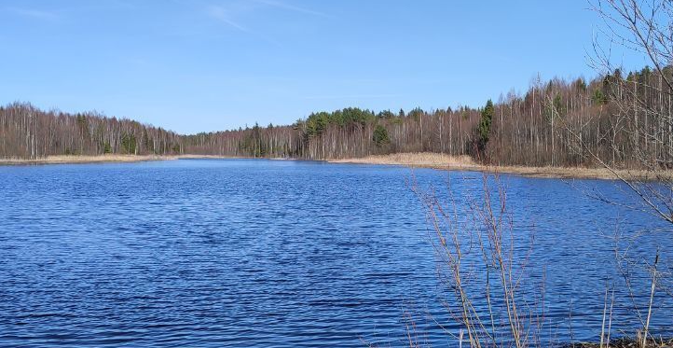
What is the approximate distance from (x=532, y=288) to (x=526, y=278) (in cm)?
111

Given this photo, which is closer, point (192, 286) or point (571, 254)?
point (192, 286)

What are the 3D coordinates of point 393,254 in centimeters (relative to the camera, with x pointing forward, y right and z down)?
(2013, 163, 226)

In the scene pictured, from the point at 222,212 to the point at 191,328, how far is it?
21743mm

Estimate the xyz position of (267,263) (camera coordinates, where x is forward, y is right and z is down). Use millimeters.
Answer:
(19250, -1811, 2384)

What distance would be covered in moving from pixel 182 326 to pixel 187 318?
55 centimetres

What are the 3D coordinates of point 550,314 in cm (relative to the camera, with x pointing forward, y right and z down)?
(1279, 387, 254)

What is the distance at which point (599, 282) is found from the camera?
15.6 meters

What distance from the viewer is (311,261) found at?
19393 millimetres

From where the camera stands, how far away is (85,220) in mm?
30005

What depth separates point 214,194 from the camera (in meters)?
46.2

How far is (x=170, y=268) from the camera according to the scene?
61.2ft

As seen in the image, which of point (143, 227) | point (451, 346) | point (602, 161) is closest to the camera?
point (602, 161)

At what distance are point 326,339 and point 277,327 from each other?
47.2 inches

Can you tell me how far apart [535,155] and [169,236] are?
51.1 metres

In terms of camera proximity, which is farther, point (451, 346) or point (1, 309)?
point (1, 309)

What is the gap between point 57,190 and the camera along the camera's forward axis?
48.1 m

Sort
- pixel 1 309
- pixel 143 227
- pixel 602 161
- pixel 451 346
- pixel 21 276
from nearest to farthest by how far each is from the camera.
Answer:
pixel 602 161 < pixel 451 346 < pixel 1 309 < pixel 21 276 < pixel 143 227

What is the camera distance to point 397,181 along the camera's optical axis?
5867cm

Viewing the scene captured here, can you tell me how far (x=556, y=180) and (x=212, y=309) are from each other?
4654cm

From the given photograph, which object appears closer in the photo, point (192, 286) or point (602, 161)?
point (602, 161)

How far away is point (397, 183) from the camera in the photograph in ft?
183

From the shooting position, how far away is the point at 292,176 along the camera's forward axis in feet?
232
